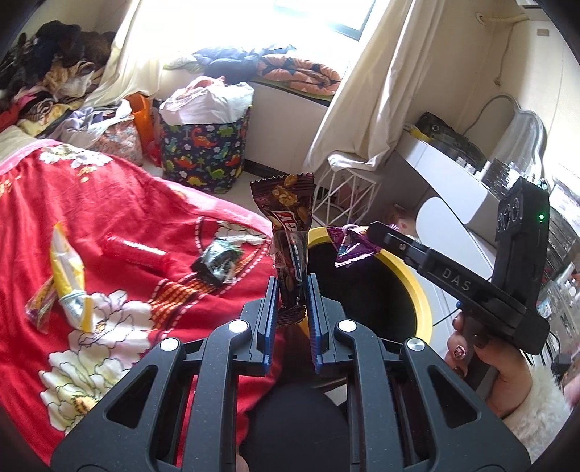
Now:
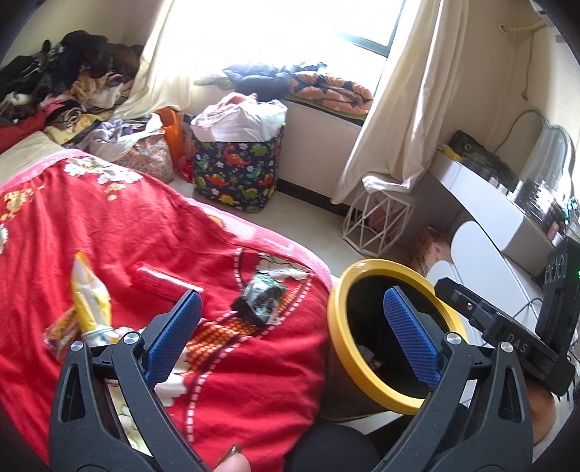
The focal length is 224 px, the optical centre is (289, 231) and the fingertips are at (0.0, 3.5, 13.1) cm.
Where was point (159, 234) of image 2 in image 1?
[128, 208]
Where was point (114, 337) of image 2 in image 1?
[86, 299]
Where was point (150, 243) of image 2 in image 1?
[120, 217]
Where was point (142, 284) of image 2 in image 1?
[112, 252]
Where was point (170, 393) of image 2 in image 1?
[137, 349]
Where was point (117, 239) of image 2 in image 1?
[90, 216]
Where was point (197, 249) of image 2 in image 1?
[161, 220]
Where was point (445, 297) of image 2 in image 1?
[379, 241]
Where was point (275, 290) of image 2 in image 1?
[231, 253]
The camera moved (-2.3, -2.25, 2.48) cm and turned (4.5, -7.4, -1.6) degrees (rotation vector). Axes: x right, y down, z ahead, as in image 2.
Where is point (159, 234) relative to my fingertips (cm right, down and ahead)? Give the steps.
Match in image 1: (128, 208)
Lens distortion: too large to triangulate
Estimated depth ≈ 28.3 cm
Right of the camera ≈ -18.7 cm
Down from the camera ≈ 0.5 cm
From the fingertips = (right, down, depth) − fingertips = (-18.7, 0.5, 28.3) − (0.0, 3.5, 13.1) = (-18.7, -3.0, 15.2) cm
Would the fingertips close on that exact spot? no
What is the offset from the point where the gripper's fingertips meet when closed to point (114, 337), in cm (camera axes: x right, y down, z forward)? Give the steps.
Match in image 1: (86, 299)
Lens distortion: too large to triangulate
Estimated depth ≈ 13.3 cm
Right of the camera ≈ -15.4 cm
Down from the camera ≈ 9.3 cm
From the fingertips = (right, down, depth) − fingertips = (-15.4, 9.3, 13.3) − (0.0, 3.5, 13.1) = (-15.4, 5.8, 0.2) cm
Would the fingertips close on that exact spot? no
